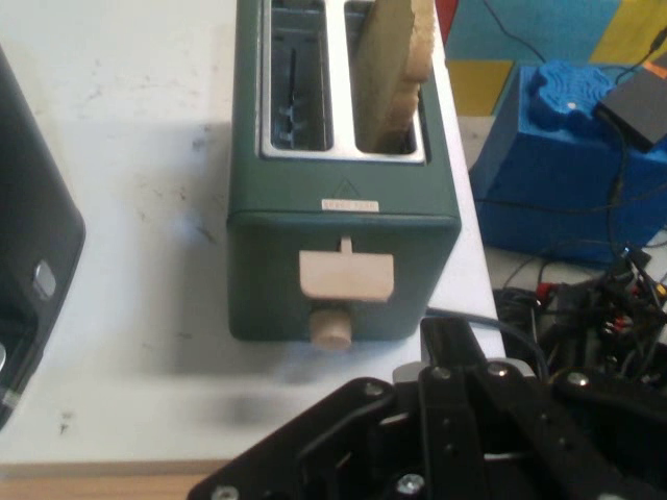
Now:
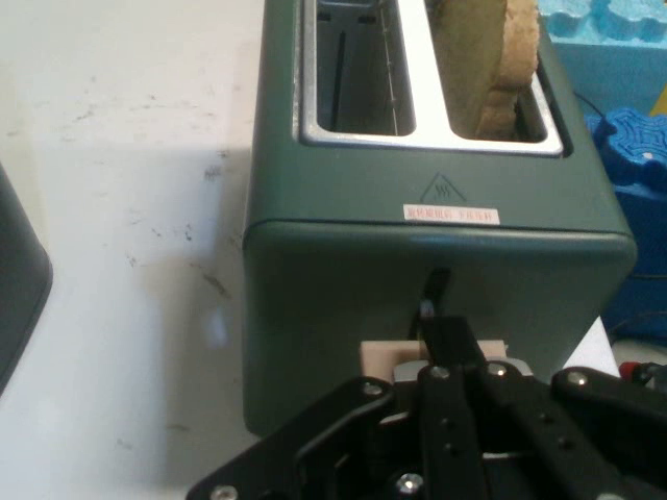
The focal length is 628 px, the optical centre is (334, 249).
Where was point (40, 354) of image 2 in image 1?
[82, 285]
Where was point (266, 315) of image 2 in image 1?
[241, 263]
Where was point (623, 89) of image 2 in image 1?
[567, 35]
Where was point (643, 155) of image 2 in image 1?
[567, 105]
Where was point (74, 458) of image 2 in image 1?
[114, 354]
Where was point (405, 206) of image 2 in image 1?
[323, 200]
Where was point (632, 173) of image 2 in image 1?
[557, 121]
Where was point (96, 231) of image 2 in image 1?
[113, 193]
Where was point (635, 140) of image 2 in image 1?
[562, 91]
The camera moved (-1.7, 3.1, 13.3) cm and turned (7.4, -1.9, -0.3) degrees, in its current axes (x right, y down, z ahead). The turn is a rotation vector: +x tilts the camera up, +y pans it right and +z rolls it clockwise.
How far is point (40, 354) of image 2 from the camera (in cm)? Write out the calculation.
Same point in image 1: (82, 285)
Lens distortion: small
With the camera's turn undone = (82, 285) rotated by (-7.4, 1.9, 0.3) degrees = (102, 365)
Disparity in x = 102 − 40 = 62 px
Pixels from centre = 102 − 334 = -232 px
Depth = (focal length × move right − pixels from centre × move ahead) ÷ disparity = (628 × (-1.7) − (-232) × 13.3) ÷ 62 = (-1067.6 − (-3085.6)) ÷ 62 = 2018 ÷ 62 = 32.5 cm
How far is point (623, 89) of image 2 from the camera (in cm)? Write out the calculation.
Same point in image 1: (567, 35)
Lens distortion: small
With the camera's turn undone = (567, 35) rotated by (-7.4, 1.9, 0.3) degrees = (583, 121)
Disparity in x = 583 − 623 = -40 px
Pixels from centre = 583 − 334 = 249 px
Depth = (focal length × move right − pixels from centre × move ahead) ÷ disparity = (628 × (-1.7) − 249 × 13.3) ÷ (-40) = (-1067.6 − 3311.7) ÷ (-40) = -4379.3 ÷ (-40) = 109.5 cm
